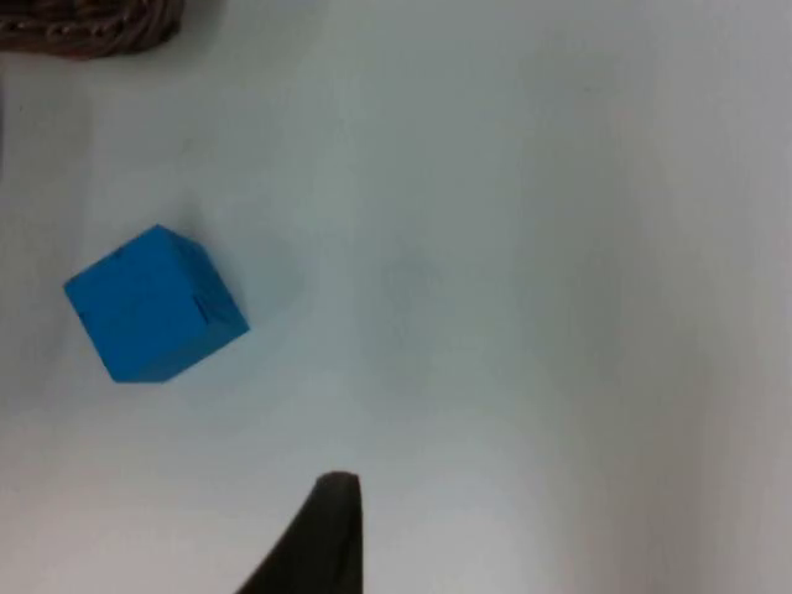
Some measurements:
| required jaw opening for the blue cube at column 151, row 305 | 2.5 in. |
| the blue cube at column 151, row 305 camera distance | 12.4 in. |
